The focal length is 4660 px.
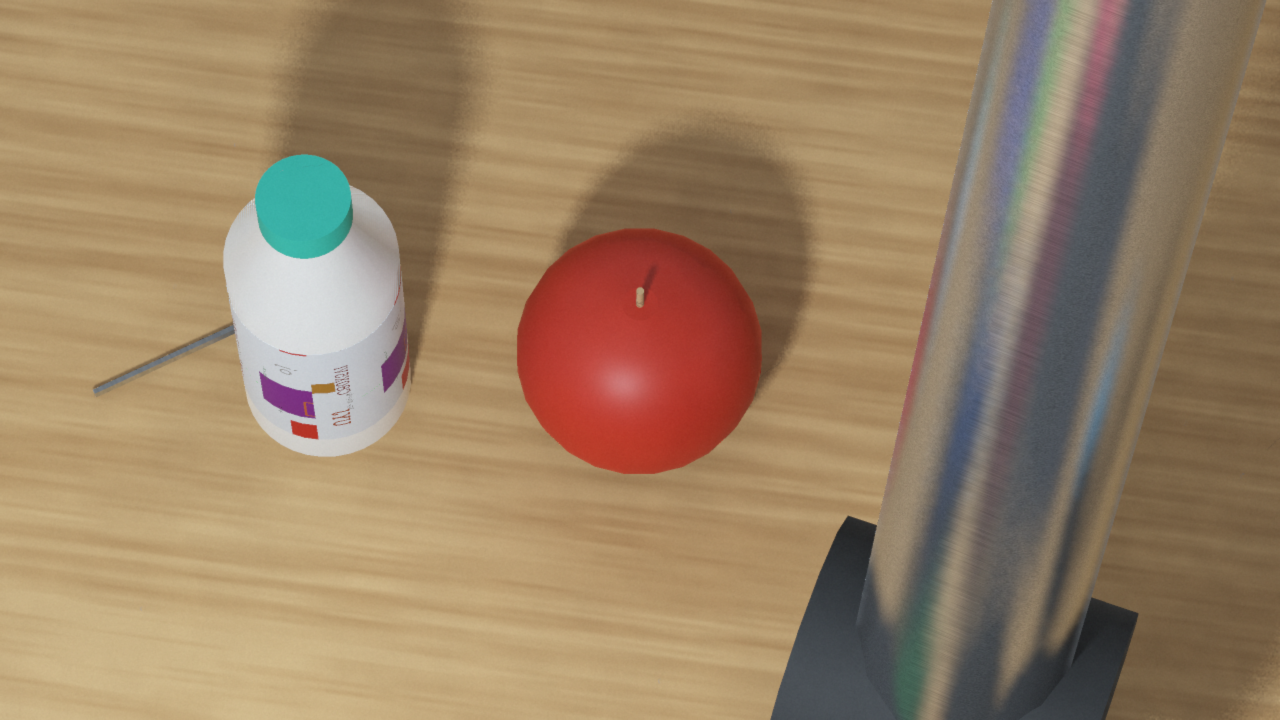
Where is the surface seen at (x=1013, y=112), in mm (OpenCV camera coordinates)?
(92, -61, 1149)

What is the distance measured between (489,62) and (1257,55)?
269 mm

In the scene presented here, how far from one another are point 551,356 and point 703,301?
0.173 ft

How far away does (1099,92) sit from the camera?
1.124m

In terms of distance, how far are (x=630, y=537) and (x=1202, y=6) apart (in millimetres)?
502

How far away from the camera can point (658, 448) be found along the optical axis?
4.993ft

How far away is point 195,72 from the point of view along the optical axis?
1630mm

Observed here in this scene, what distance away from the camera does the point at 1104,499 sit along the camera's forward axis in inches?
50.43

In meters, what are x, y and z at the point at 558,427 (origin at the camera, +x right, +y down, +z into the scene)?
(-0.027, 0.022, 1.528)

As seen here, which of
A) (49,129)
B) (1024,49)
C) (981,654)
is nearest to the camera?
(1024,49)

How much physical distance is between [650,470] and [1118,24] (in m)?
0.462

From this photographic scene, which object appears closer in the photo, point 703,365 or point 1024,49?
point 1024,49

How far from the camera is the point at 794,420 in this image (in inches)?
62.11

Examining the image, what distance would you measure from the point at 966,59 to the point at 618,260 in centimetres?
18.1

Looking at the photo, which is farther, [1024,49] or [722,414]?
[722,414]

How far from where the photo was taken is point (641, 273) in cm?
151.8

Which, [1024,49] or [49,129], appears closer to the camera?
[1024,49]

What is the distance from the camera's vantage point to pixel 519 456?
5.156ft

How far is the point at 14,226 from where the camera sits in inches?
63.20

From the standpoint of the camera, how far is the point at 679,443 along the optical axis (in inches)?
59.95

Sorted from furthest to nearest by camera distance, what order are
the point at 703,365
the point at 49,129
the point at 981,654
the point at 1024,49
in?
the point at 49,129
the point at 703,365
the point at 981,654
the point at 1024,49

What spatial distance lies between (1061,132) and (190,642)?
1.635 ft

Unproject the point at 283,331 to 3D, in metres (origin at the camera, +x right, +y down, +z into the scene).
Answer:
(-0.113, -0.009, 1.481)
